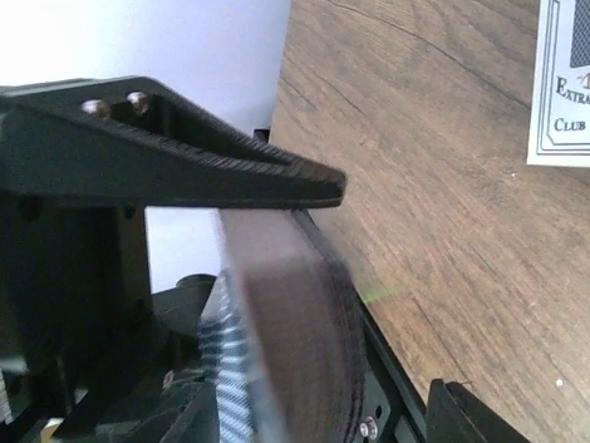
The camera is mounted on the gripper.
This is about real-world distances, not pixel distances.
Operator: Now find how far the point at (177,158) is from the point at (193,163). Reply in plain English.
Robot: In the real scene, the point at (193,163) and the point at (177,158) are separated by 0.4 cm, point to point.
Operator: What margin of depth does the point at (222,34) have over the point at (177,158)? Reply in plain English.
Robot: The difference in camera distance, the point at (222,34) minus the point at (177,158), is 42.4 cm.
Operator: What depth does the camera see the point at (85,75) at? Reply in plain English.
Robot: From where the picture was taken, the point at (85,75) is about 51.7 cm away.
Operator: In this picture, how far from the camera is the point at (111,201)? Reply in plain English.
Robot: In this image, the depth of the point at (111,201) is roughly 11.2 cm.
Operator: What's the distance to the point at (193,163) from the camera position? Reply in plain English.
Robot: The point at (193,163) lies at roughly 11.2 cm from the camera.
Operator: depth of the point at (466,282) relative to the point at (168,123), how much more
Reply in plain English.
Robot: The front-to-back separation from the point at (168,123) back to the point at (466,282) is 10.9 cm.
